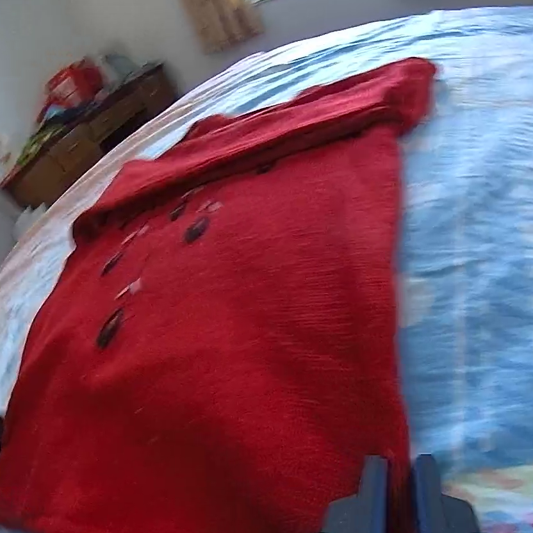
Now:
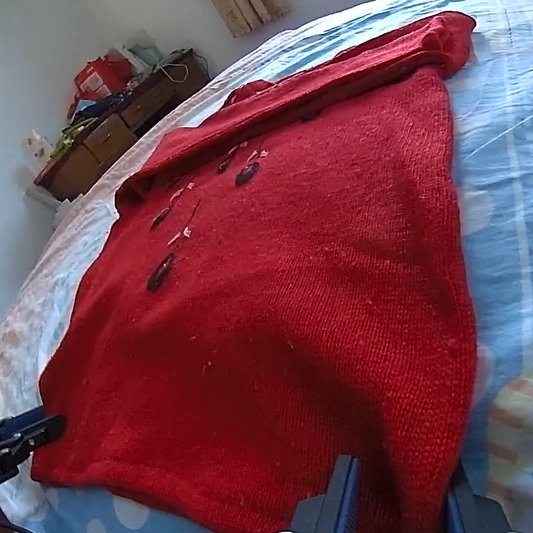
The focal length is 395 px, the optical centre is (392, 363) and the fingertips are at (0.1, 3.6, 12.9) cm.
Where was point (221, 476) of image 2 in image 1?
out of view
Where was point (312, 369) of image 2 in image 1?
[253, 465]
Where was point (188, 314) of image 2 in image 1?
[135, 383]
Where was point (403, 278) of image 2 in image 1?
[340, 377]
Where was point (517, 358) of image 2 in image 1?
[446, 462]
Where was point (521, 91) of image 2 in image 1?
[477, 159]
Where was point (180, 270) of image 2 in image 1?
[129, 329]
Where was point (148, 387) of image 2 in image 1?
[96, 451]
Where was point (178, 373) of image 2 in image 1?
[124, 442]
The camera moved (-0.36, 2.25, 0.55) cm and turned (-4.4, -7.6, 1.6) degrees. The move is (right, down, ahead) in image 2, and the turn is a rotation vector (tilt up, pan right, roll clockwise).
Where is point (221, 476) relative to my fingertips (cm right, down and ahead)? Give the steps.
In image 1: out of view, so can't triangulate
Depth: about 13.8 cm
Right of the camera: about -6.6 cm
Down from the camera: about 4.4 cm
From the fingertips = (right, down, depth) - fingertips = (-6.6, 4.4, 13.8) - (0.1, 3.6, 12.9) = (-6.7, 0.8, 0.9) cm
Would closing now pinch that exact spot? no
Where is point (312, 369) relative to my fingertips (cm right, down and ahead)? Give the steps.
In image 1: (253, 465)
Lens distortion: too large to triangulate
Depth: about 13.2 cm
Right of the camera = (x - centre x) * depth / focal length = (312 - 392) * 13.2 / 395 = -2.7 cm
Down from the camera = (y - centre y) * depth / focal length = (369 - 363) * 13.2 / 395 = 0.2 cm
From the fingertips = (right, down, depth) - fingertips = (-2.7, 0.2, 13.2) - (0.1, 3.6, 12.9) = (-2.8, -3.4, 0.3) cm
Would closing now pinch that exact spot? no
